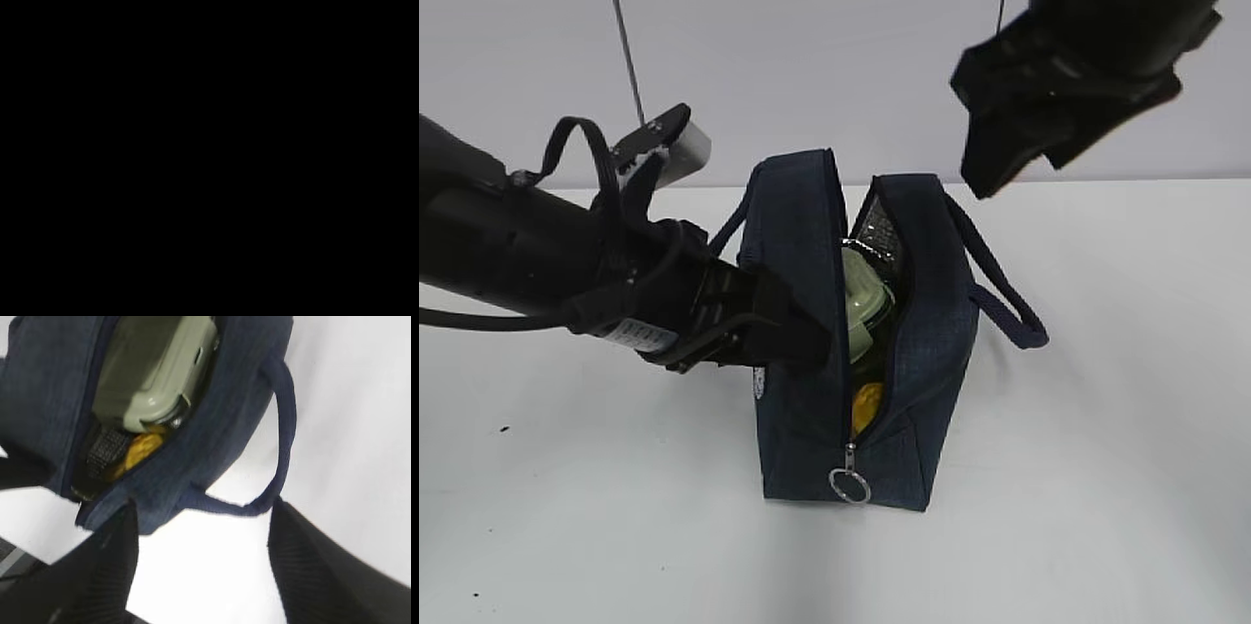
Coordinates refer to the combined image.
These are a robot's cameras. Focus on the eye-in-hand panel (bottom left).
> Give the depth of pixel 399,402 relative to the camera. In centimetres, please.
Approximately 36.6 centimetres.
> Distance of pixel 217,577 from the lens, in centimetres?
The camera is 37.5 centimetres from pixel 217,577.
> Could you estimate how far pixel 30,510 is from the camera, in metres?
Depth: 0.386 metres.
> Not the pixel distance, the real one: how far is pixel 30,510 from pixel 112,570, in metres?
I get 0.352 metres.
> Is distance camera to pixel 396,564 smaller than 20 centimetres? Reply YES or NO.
NO
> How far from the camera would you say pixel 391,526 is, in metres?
Somewhere near 0.366 metres.
